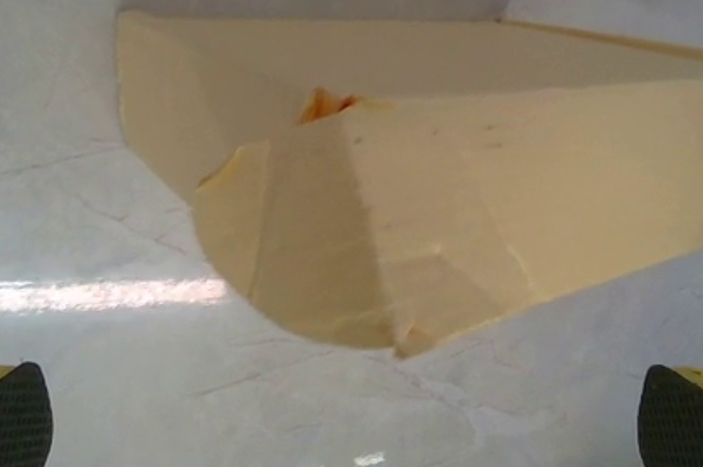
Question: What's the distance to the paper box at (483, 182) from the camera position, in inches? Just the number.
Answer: 4.7

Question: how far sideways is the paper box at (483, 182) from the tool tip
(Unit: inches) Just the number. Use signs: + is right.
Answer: 1.0

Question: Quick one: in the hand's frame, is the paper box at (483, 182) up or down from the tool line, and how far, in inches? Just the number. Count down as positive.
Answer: -0.6

